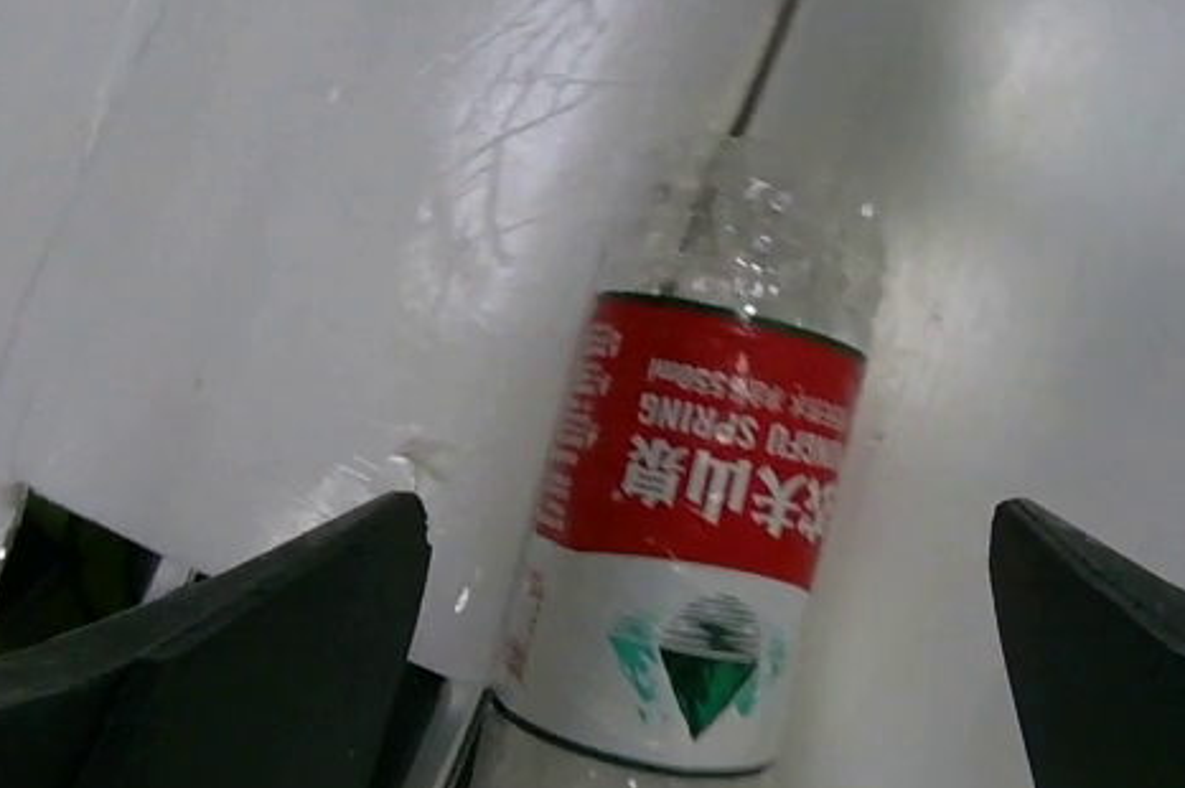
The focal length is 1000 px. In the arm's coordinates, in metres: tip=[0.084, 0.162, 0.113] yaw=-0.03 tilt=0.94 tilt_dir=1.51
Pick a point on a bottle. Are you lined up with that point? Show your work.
Bottle: at (700, 463)
Going straight down, the gripper lands at: (703, 505)
Error right in the image ≈ -0.001 m
Error up in the image ≈ 0.008 m
Image right, in the arm's axes = (cos(yaw), sin(yaw)) = (cos(-0.03), sin(-0.03)) = (1.000, -0.030)
Image up, in the arm's axes = (-sin(yaw), cos(yaw)) = (0.030, 1.000)
Move = error right × image right + error up × image up = -0.001 × (1.000, -0.030) + 0.008 × (0.030, 1.000) = (-0.001, 0.008) m
Target = tip + move = (0.084, 0.162) + (-0.001, 0.008) = (0.083, 0.170) m
Length of the move = √((-0.001)² + 0.008²) = 0.008 m
Lined up (within 0.02 m)? 0.008 < 0.02, so yes
